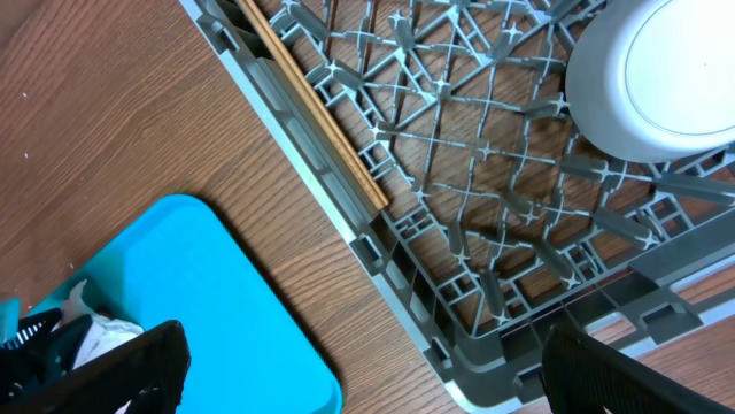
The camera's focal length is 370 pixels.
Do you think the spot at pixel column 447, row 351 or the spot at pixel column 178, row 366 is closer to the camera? the spot at pixel column 178, row 366
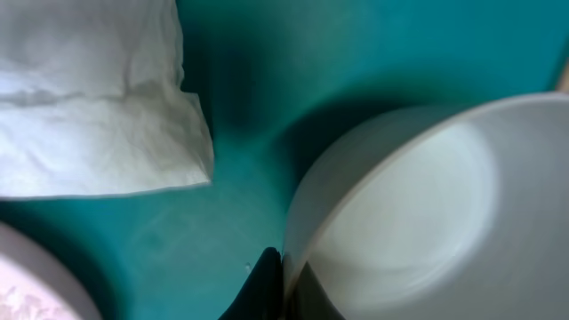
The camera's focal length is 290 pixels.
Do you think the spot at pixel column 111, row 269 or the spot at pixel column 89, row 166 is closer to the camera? the spot at pixel column 89, row 166
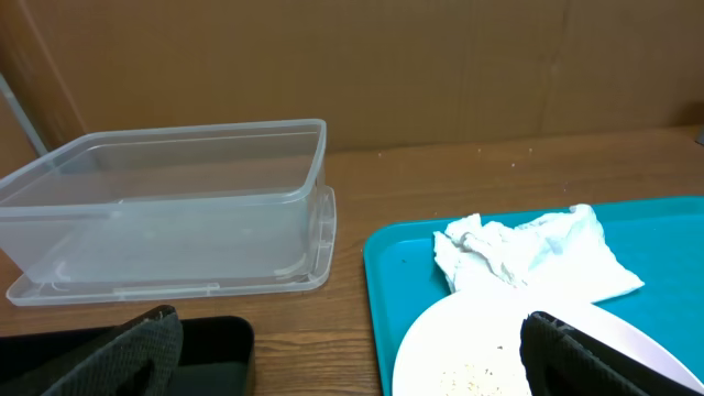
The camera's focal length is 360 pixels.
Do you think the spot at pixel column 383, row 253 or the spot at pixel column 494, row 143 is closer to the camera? the spot at pixel column 383, row 253
